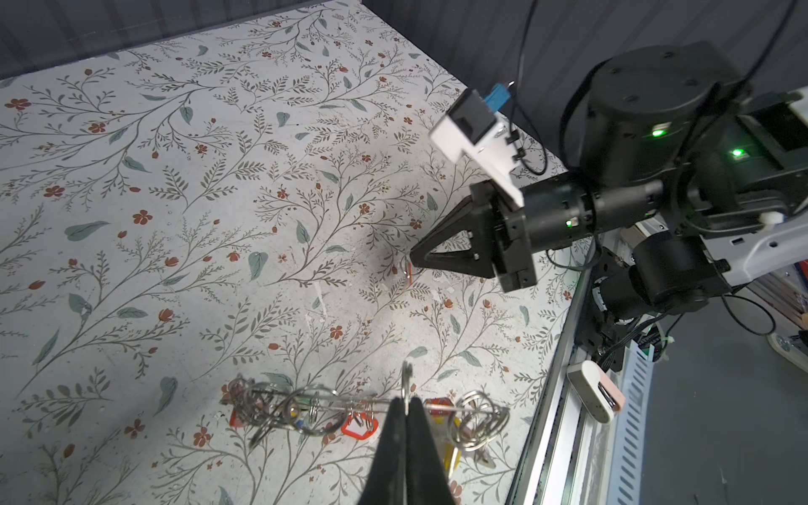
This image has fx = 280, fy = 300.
Q: Compute the up-down displacement of the tag at (354, 428) from the gripper's pointing axis in the gripper frame.
A. 17.6 cm down
B. 17.6 cm up
A: A. 17.6 cm down
Q: How far do the fingertips need to slide left or right to match up with the tag at (354, 428)?
A. 4.5 cm to the left
B. 4.5 cm to the right
A: A. 4.5 cm to the left
Q: how far till the fingertips are even with the tag at (354, 428)
A. 6.0 cm
B. 11.2 cm
C. 21.0 cm
D. 39.1 cm
A: B. 11.2 cm
